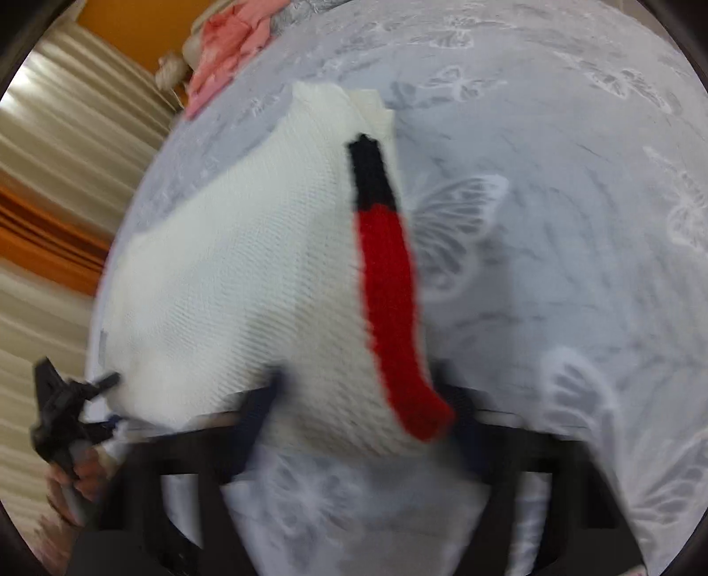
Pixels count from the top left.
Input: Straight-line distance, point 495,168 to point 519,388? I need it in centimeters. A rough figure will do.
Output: 12 cm
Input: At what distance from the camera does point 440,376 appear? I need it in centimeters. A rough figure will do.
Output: 11 cm
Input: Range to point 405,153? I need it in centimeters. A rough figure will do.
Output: 16 cm
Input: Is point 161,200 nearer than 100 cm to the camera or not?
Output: yes
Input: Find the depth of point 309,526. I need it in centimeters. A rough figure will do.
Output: 11 cm
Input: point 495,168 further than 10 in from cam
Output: no
